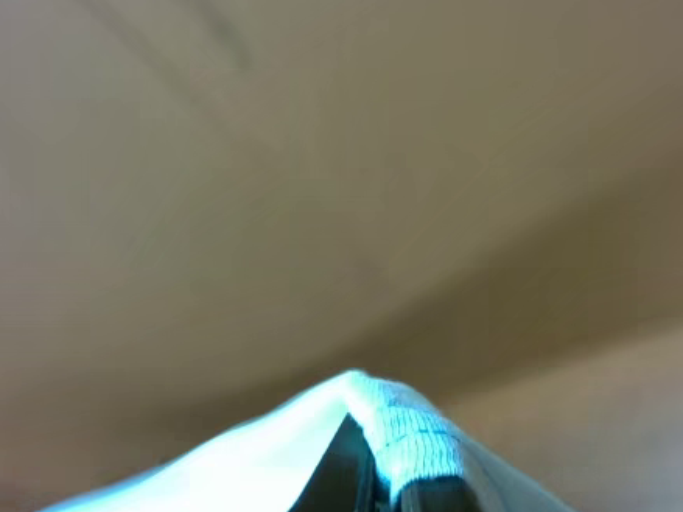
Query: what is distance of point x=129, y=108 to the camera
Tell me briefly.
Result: About 36.1 cm from the camera.
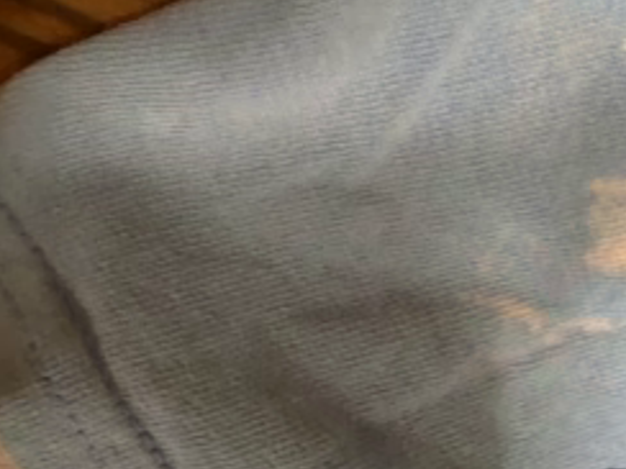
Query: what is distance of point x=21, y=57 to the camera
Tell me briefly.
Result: About 9.7 cm from the camera.
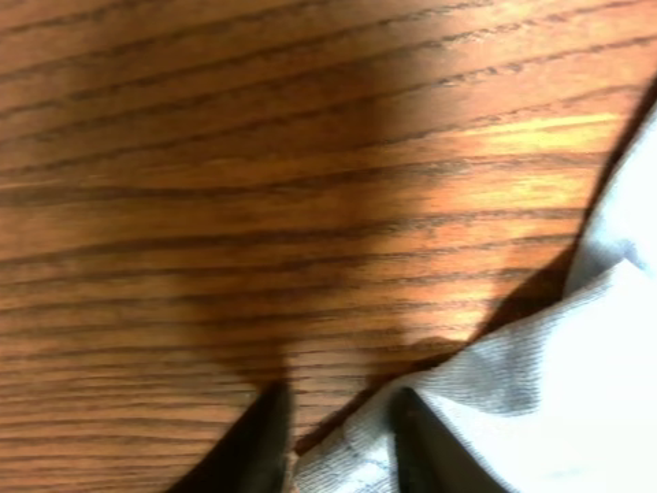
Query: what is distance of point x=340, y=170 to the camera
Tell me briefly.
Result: About 7.6 cm from the camera.
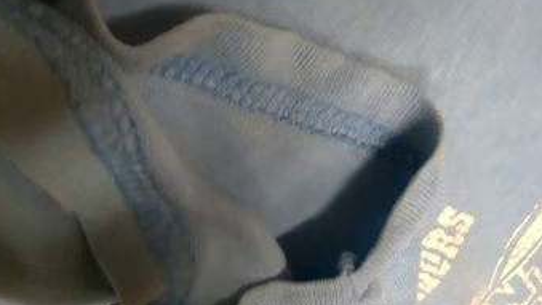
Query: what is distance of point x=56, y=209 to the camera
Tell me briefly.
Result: About 8.5 cm from the camera.
